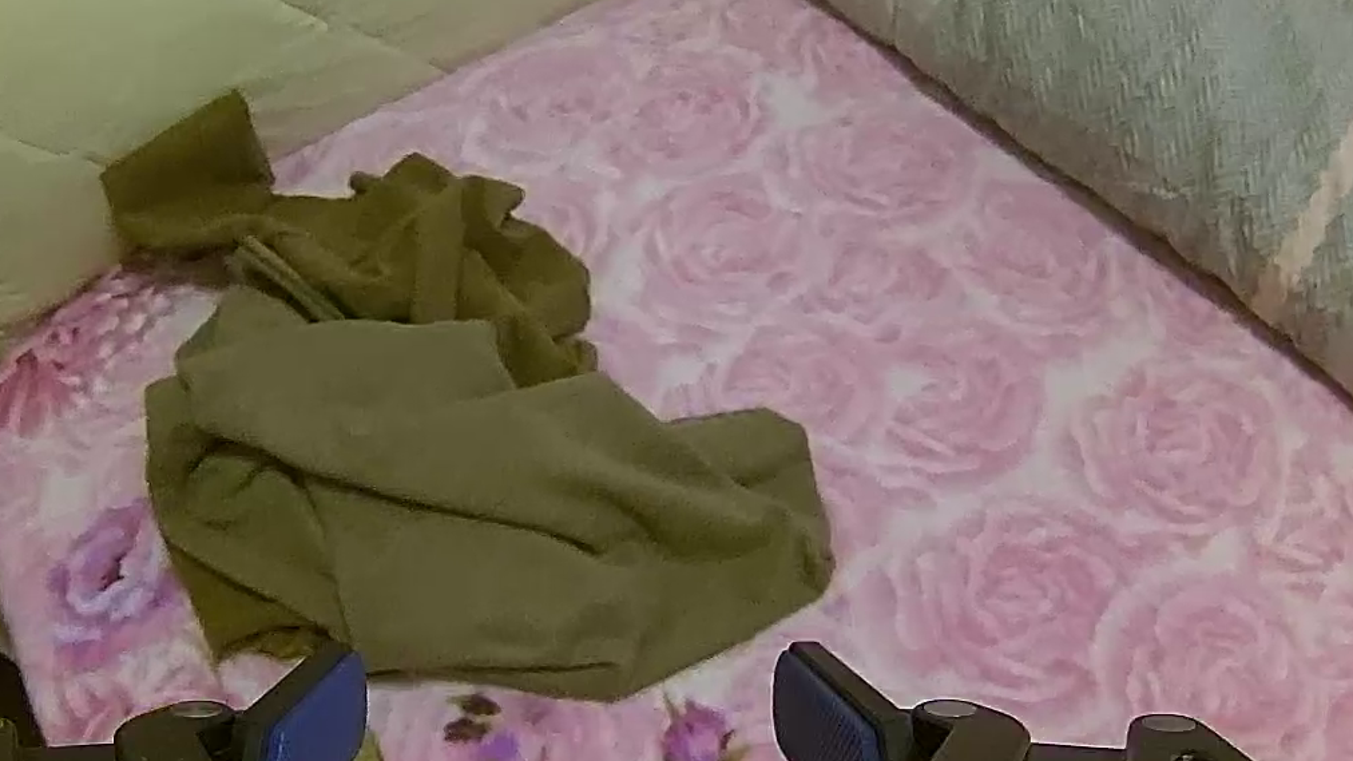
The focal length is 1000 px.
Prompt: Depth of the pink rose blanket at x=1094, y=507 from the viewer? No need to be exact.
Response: ~48 centimeters.

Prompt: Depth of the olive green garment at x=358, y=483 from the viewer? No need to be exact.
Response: ~46 centimeters.

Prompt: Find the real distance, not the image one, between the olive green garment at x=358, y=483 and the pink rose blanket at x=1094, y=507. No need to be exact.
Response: ~38 centimeters.

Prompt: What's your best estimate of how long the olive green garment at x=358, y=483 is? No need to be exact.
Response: ~35 centimeters.

